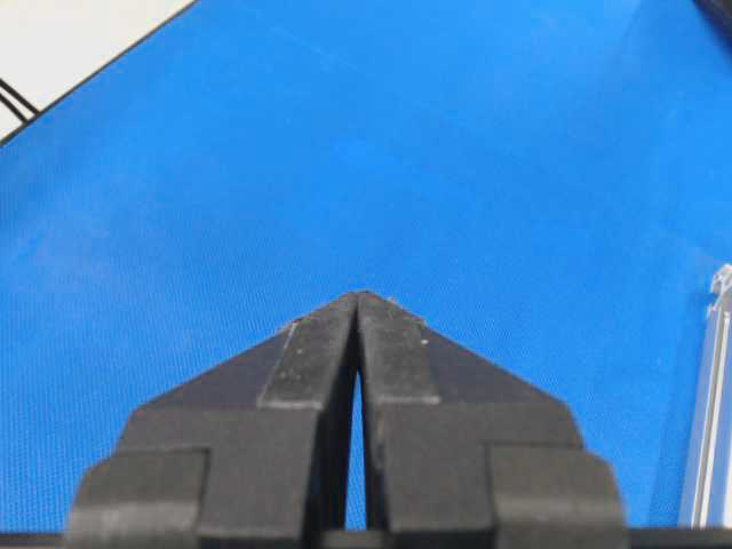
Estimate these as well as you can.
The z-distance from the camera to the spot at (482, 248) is 30.3 cm.
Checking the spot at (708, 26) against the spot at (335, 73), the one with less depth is the spot at (335, 73).
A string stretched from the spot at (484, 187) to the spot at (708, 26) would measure 24.3 cm.
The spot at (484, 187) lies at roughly 32.6 cm from the camera.
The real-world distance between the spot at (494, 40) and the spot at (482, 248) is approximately 15.4 cm.
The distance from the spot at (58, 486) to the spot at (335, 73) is 22.5 cm.
